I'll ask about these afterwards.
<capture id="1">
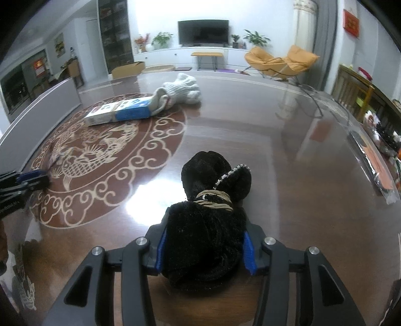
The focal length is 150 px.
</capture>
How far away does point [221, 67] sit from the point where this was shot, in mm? 2177
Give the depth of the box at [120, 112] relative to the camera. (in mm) 217
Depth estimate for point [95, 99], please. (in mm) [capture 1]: 335
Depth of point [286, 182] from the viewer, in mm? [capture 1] 149
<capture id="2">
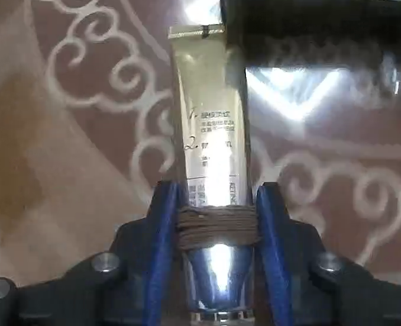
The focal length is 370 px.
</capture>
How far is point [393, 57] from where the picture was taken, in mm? 107
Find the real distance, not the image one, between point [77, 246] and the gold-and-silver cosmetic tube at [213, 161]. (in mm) 51
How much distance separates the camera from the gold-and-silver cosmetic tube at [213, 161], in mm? 107
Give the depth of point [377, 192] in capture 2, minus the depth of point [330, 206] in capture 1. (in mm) -25
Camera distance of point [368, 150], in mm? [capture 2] 104
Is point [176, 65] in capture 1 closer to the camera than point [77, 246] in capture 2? No.
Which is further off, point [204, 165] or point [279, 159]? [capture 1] point [279, 159]
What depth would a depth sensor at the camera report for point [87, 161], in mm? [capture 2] 115
